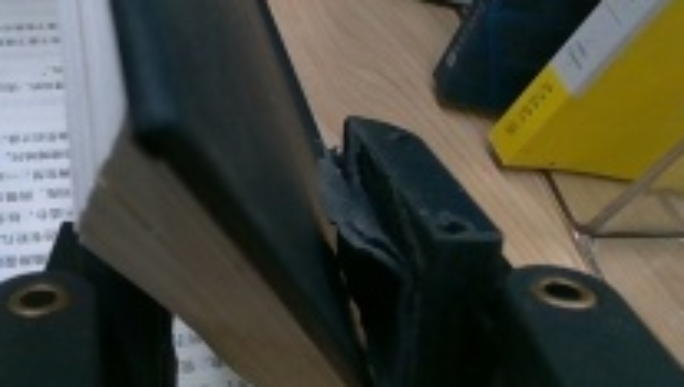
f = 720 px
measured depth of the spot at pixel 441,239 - 7.6 cm
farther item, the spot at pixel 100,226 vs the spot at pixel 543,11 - the spot at pixel 543,11
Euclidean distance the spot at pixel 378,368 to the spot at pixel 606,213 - 18.1 cm
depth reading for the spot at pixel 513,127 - 25.6 cm
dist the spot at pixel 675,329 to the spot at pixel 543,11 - 10.7 cm
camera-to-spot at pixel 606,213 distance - 25.0 cm
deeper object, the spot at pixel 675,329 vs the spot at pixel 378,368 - the spot at pixel 675,329
